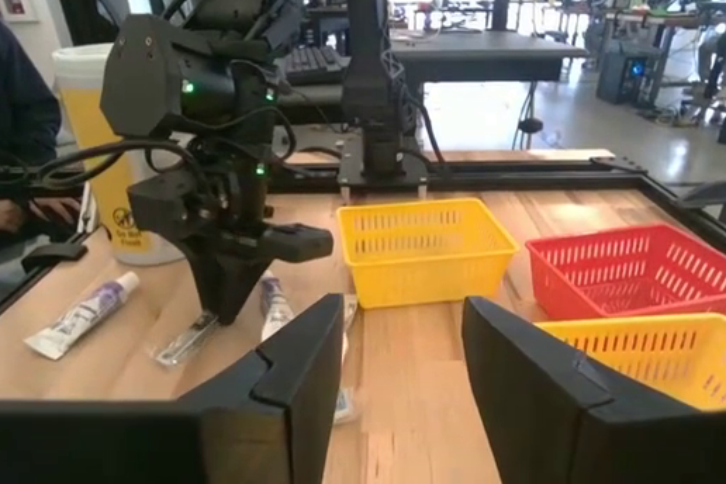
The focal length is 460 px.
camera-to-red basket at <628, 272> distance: 430 millimetres
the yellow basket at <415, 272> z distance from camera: 394 millimetres
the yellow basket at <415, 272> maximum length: 172 millimetres
